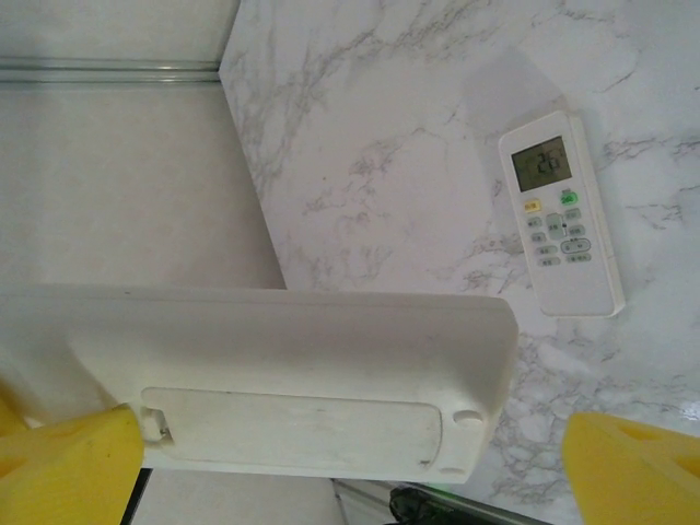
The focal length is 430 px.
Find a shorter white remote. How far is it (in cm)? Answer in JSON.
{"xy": [552, 186], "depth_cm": 27.3}
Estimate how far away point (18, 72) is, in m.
0.648
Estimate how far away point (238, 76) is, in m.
0.696
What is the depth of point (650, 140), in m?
0.236
